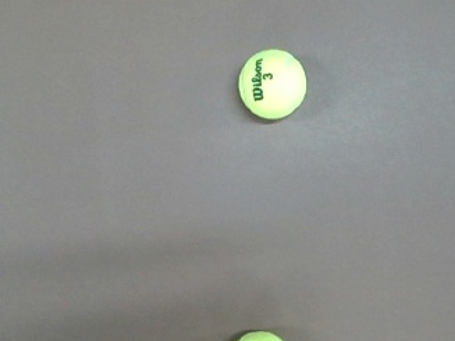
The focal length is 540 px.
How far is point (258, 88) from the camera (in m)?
0.52
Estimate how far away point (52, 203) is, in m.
0.58
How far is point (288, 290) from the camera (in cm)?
59.4
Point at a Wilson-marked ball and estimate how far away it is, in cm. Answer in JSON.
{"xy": [272, 84], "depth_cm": 51.7}
